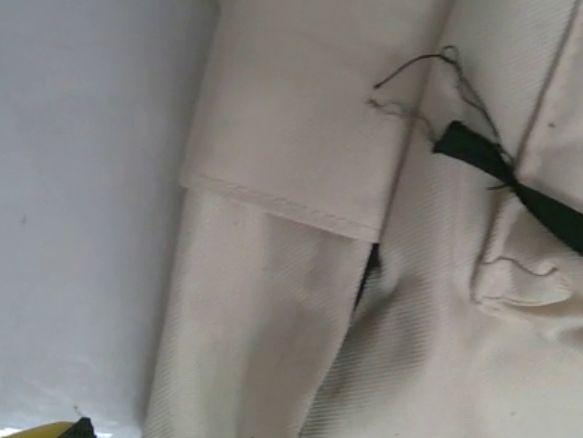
At what distance from the camera does the spot at x=238, y=94 appear?
A: 0.278 meters
B: 0.087 meters
C: 0.156 meters
D: 0.049 meters
C: 0.156 meters
I'd like to know the distance between the spot at x=272, y=18 and the spot at x=524, y=327.
A: 0.116 meters
B: 0.174 meters
C: 0.261 meters
A: 0.116 meters
Find out if the spot at x=343, y=342 is farther than 0.4 meters from the camera
A: No
B: Yes
A: No
Check whether the distance from the camera to the spot at x=524, y=327 exceeds 0.25 meters.
A: No
B: Yes
A: No
need distance the spot at x=411, y=186 to the spot at x=238, y=94
A: 0.016 meters
B: 0.029 meters
C: 0.053 meters
C: 0.053 meters
